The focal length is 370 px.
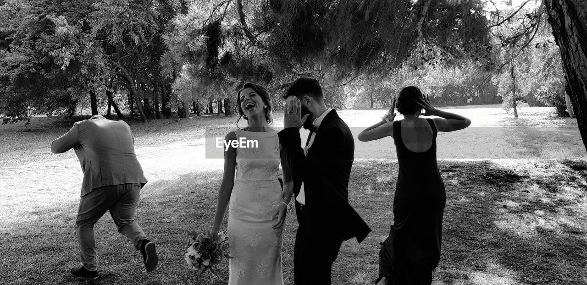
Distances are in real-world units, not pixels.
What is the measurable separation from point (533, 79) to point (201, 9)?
45.4 ft

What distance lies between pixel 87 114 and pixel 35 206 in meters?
33.7

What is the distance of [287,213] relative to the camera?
215 inches

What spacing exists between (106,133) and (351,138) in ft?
7.53

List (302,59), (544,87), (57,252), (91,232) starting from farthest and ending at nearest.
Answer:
(544,87)
(302,59)
(57,252)
(91,232)

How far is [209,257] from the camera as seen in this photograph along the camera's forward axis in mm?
2279

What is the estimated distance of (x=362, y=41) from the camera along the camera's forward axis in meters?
5.72

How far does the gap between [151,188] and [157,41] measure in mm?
14823

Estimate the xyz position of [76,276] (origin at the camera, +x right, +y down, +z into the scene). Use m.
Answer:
(-1.94, 1.20, 3.30)

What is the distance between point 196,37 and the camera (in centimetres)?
608

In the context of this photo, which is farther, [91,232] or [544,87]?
[544,87]

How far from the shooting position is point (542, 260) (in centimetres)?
356

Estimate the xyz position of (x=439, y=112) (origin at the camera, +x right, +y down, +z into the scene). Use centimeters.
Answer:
(107, -22, 270)

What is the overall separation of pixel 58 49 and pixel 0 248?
14774 millimetres

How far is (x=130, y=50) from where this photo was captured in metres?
19.8

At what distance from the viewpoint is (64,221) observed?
17.2 feet

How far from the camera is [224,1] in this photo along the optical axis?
6.16 m

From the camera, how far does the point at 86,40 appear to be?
16.7 metres

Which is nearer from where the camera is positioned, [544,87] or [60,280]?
[60,280]

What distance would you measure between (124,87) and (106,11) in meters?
7.24

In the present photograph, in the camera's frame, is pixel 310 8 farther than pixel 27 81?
No

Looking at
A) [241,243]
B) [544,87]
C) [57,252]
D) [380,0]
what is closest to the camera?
[241,243]

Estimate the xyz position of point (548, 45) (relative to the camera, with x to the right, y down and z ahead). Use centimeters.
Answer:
(487, -185, 705)
